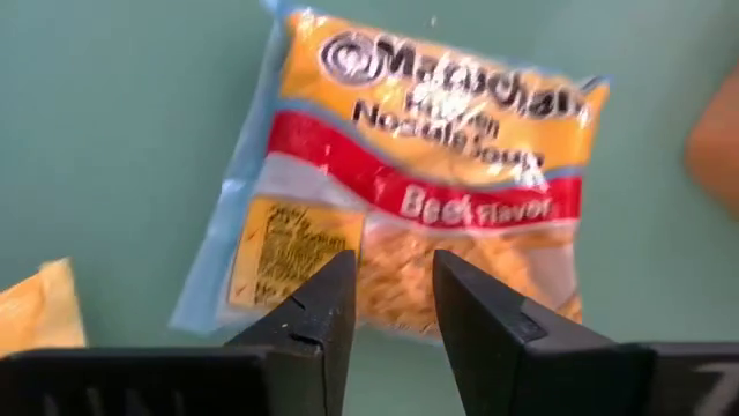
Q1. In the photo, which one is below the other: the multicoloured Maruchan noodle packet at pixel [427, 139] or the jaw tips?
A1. the jaw tips

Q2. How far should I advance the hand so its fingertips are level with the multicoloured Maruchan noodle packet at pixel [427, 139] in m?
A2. about 0.029 metres

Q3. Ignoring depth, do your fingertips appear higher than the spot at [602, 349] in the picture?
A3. yes

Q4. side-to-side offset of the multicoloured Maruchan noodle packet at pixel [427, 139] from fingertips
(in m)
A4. right by 0.009 metres

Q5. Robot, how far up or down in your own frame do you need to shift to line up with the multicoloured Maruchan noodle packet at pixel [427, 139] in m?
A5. up by 0.033 metres

